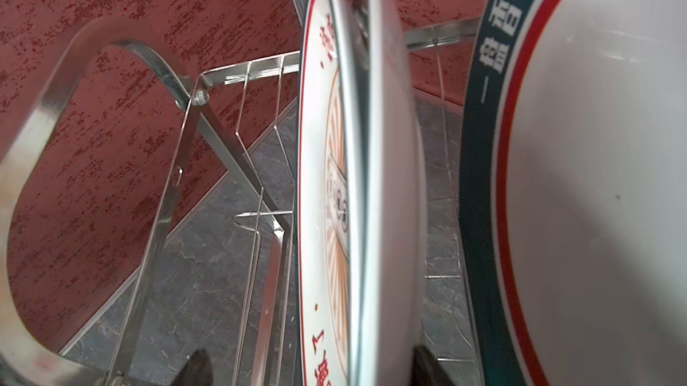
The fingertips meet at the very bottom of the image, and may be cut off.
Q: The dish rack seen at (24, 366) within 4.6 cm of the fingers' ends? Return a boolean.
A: False
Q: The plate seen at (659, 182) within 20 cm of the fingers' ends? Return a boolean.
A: True
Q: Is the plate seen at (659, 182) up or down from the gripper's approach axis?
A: Up
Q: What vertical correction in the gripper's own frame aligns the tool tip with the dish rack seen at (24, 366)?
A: 3.4 cm down
